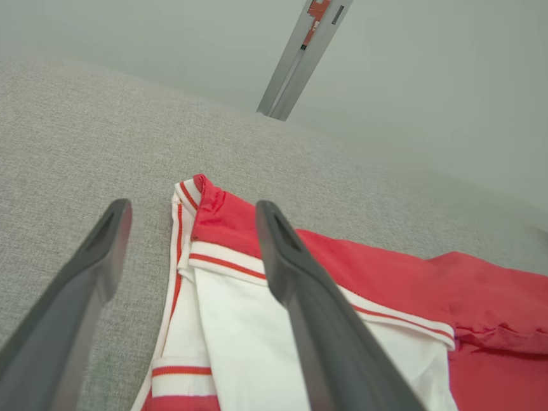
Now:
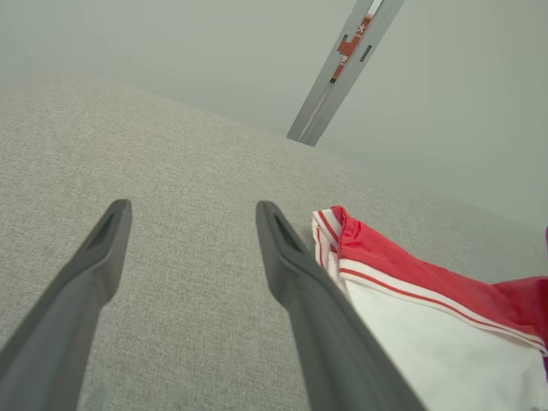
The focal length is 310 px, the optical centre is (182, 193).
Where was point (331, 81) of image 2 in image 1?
[302, 48]
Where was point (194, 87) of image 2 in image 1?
[154, 58]
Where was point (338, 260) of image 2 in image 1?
hidden
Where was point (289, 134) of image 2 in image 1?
[260, 108]
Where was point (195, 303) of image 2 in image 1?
[134, 335]
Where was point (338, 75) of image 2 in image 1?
[309, 41]
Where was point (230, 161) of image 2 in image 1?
[185, 145]
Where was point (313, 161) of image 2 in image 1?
[282, 138]
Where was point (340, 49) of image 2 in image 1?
[310, 11]
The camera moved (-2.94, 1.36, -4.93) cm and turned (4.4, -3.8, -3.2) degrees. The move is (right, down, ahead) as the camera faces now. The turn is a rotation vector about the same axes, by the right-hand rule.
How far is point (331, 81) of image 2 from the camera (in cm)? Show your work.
Match in image 1: (302, 48)
Lens distortion: small
Without the rotation = (302, 48) rotated by (-4.4, 3.8, 3.2) degrees = (329, 80)
Parallax in x = 329 − 331 = -2 px, too small to triangulate
Estimated depth ≈ 69.7 cm
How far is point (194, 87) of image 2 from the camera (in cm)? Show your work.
Match in image 1: (154, 58)
Lens distortion: small
Without the rotation = (154, 58) rotated by (-4.4, 3.8, 3.2) degrees = (182, 85)
Parallax in x = 182 − 194 = -12 px
Pixels from centre = 182 − 182 = 0 px
Depth = (focal length × move right − pixels from centre × move ahead) / parallax = (310 × (-2.94) − 0 × (-4.93)) / (-12) = (-911.4 − 0) / (-12) = -911.4 / (-12) = 76.0 cm
